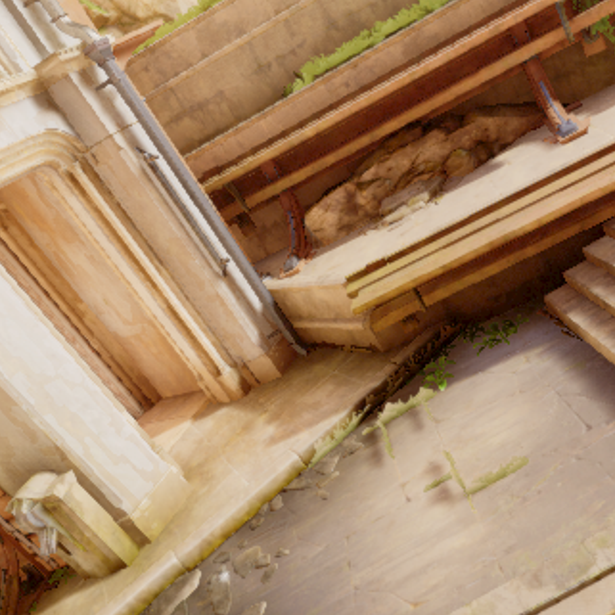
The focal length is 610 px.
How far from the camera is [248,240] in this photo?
1028cm

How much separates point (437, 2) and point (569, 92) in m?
2.28

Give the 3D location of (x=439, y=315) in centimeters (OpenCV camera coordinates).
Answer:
(160, 10, 712)

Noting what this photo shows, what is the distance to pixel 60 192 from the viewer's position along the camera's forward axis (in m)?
7.83

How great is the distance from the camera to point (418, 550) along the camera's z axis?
4633 mm

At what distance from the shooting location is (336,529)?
5416 mm

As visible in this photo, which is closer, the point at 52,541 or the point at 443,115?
the point at 52,541

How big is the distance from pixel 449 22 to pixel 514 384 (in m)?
5.25

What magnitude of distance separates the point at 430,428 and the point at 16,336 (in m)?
4.02

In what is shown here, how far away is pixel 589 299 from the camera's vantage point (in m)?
5.88

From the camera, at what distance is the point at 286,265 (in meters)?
8.66

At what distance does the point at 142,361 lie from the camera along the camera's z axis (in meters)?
9.87

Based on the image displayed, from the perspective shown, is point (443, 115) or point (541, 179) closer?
point (541, 179)

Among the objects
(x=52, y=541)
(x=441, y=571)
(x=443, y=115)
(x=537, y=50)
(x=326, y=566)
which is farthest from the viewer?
(x=443, y=115)

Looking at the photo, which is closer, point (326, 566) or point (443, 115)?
point (326, 566)

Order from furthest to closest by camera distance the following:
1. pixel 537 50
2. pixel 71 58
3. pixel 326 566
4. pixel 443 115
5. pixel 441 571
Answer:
pixel 443 115
pixel 537 50
pixel 71 58
pixel 326 566
pixel 441 571

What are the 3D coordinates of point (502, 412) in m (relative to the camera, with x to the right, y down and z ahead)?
(1.83, 0.98, 5.46)

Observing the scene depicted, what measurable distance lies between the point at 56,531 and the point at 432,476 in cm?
370

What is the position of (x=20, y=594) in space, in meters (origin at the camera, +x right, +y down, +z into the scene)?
(-3.12, 3.21, 7.23)

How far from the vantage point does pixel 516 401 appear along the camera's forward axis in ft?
18.0

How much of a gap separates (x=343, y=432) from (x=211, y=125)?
18.9 feet

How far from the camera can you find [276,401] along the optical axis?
7.89 meters

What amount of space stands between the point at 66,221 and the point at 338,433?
4.81 metres
